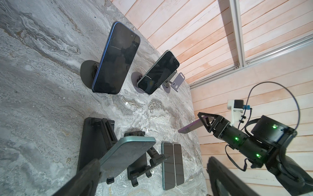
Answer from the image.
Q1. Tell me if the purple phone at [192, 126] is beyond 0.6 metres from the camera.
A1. No.

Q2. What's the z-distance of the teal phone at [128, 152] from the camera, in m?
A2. It's roughly 0.166 metres from the lens.

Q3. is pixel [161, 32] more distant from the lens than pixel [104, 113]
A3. Yes.

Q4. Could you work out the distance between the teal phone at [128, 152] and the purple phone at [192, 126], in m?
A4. approx 0.351 metres

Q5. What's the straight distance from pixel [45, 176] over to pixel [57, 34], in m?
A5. approx 0.264 metres

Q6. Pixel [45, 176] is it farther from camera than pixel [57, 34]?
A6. No.

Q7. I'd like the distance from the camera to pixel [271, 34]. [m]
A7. I'd estimate 0.569 metres.

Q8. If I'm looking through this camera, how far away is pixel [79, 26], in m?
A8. Roughly 0.289 metres.

